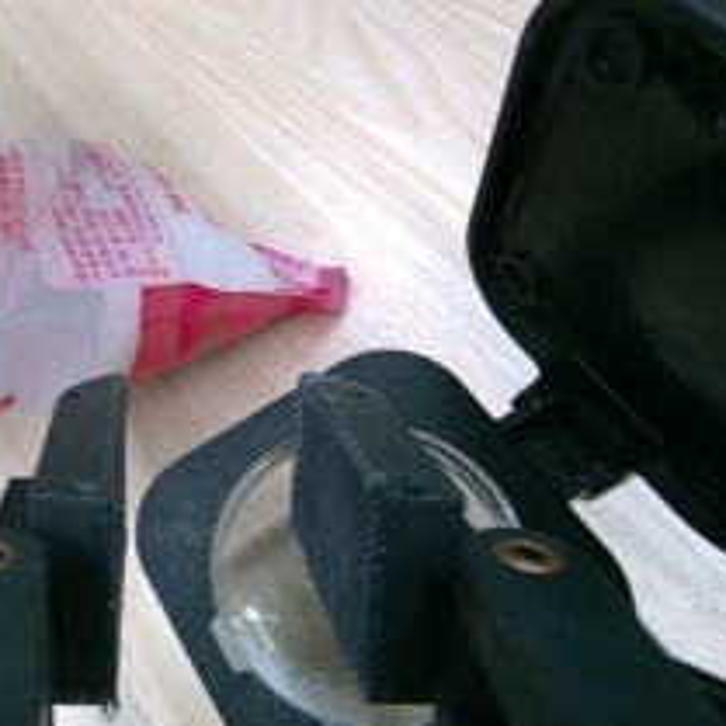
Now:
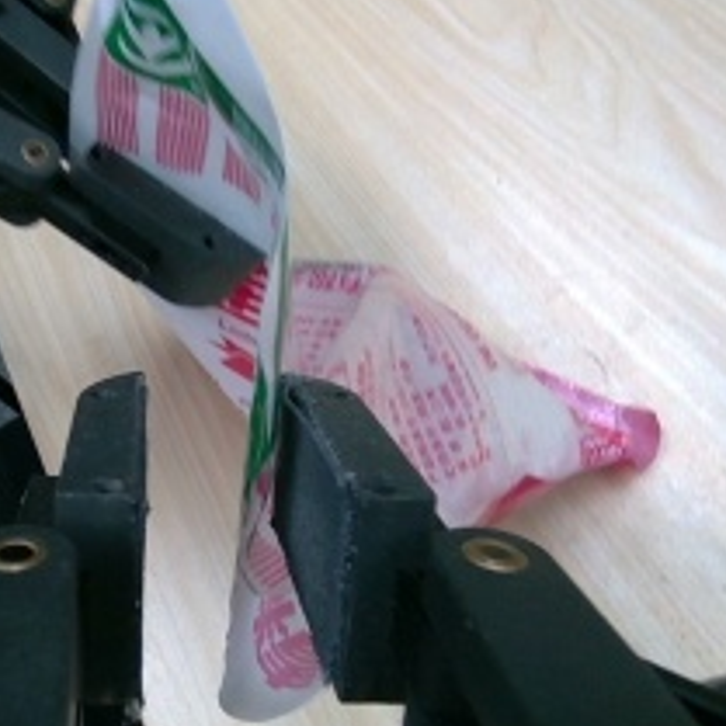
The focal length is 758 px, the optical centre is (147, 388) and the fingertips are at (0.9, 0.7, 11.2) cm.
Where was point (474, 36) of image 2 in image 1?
out of view
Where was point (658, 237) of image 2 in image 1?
[349, 127]
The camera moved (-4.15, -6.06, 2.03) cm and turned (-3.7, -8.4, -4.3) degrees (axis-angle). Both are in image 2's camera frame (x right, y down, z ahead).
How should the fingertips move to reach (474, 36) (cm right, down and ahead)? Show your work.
In image 1: out of view, so can't triangulate
Depth ≈ 29.9 cm
Right of the camera ≈ 13.0 cm
Down from the camera ≈ -14.0 cm
From the fingertips = (right, down, depth) - fingertips = (13.0, -14.0, 29.9) - (0.9, 0.7, 11.2) = (12.1, -14.7, 18.7) cm
Would closing now pinch that exact spot? no
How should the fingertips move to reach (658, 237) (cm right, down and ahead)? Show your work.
In image 1: (349, 127)
Lens distortion: small
Without the rotation = (349, 127) rotated by (3.7, 8.4, 4.3) degrees = (504, 76)
Parallax in y = 76 - 237 = -161 px
Pixels from centre = 76 - 388 = -312 px
Depth = (focal length * move down - pixels from centre * move ahead) / parallax = (758 * (-6.06) - (-312) * 2.03) / (-161) = (-4593.48 - (-633.36)) / (-161) = -3960.12 / (-161) = 24.6 cm
Right of the camera ≈ 16.8 cm
Down from the camera ≈ -4.9 cm
From the fingertips = (right, down, depth) - fingertips = (16.8, -4.9, 24.6) - (0.9, 0.7, 11.2) = (15.9, -5.6, 13.4) cm
Would closing now pinch that exact spot? no
